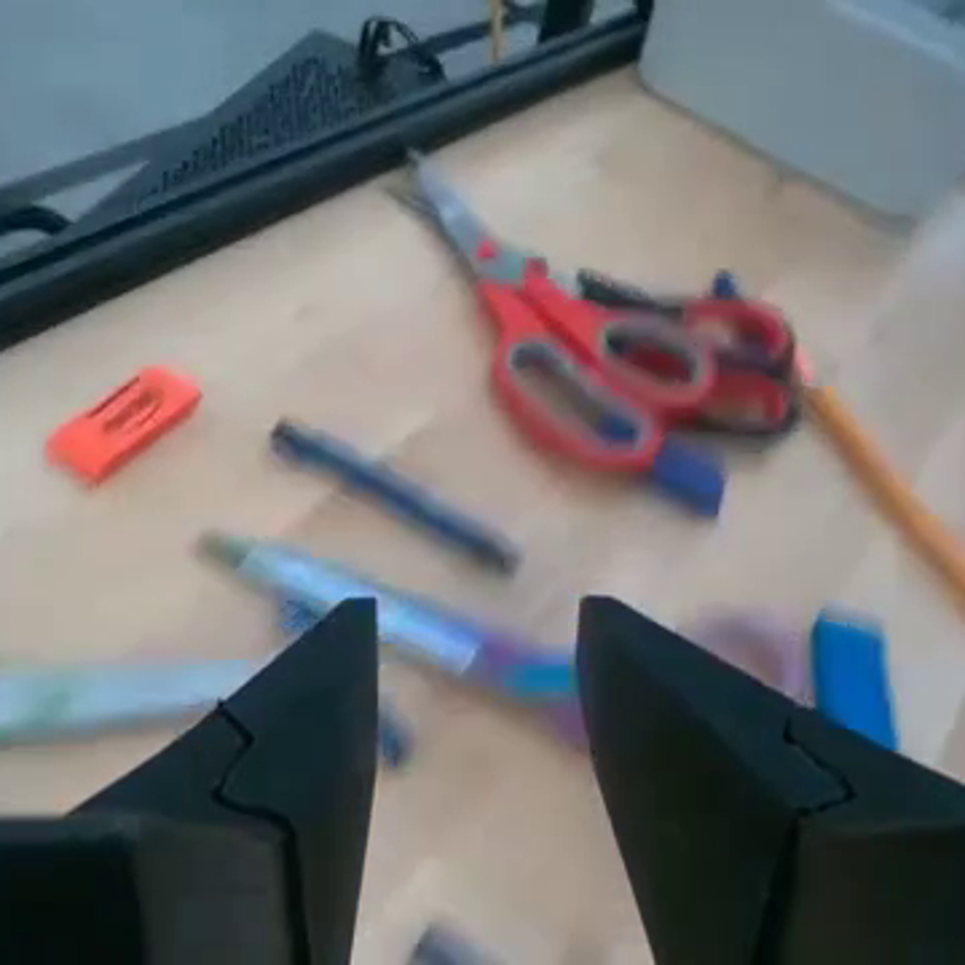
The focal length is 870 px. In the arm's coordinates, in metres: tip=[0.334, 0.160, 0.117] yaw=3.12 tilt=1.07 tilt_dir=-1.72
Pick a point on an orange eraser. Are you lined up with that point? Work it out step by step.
Orange eraser: pixel (121, 424)
Going straight down, the gripper lands at: (333, 910)
Offset right in the picture: about -0.075 m
Offset up in the picture: about 0.134 m
Picture right, in the arm's axes = (cos(yaw), sin(yaw)) = (cos(3.12), sin(3.12)) = (-1.000, 0.022)
Picture up, in the arm's axes = (-sin(yaw), cos(yaw)) = (-0.022, -1.000)
Move = offset right * picture right + offset up * picture up = -0.075 * (-1.000, 0.022) + 0.134 * (-0.022, -1.000) = (0.072, -0.136) m
Goal = tip + move = (0.334, 0.160) + (0.072, -0.136) = (0.406, 0.024) m
Distance to move = sqrt(0.072^2 + (-0.136)^2) = 0.154 m
Lined up (within 0.02 m)? 0.154 >= 0.02, so no
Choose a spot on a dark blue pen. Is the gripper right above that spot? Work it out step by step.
Dark blue pen: pixel (398, 497)
Going straight down, the gripper lands at: (333, 910)
Offset right in the picture: about 0.013 m
Offset up in the picture: about 0.121 m
Picture right, in the arm's axes = (cos(yaw), sin(yaw)) = (cos(3.12), sin(3.12)) = (-1.000, 0.022)
Picture up, in the arm's axes = (-sin(yaw), cos(yaw)) = (-0.022, -1.000)
Move = offset right * picture right + offset up * picture up = 0.013 * (-1.000, 0.022) + 0.121 * (-0.022, -1.000) = (-0.016, -0.121) m
Goal = tip + move = (0.334, 0.160) + (-0.016, -0.121) = (0.318, 0.039) m
Distance to move = sqrt((-0.016)^2 + (-0.121)^2) = 0.122 m
Lined up (within 0.02 m)? 0.122 >= 0.02, so no
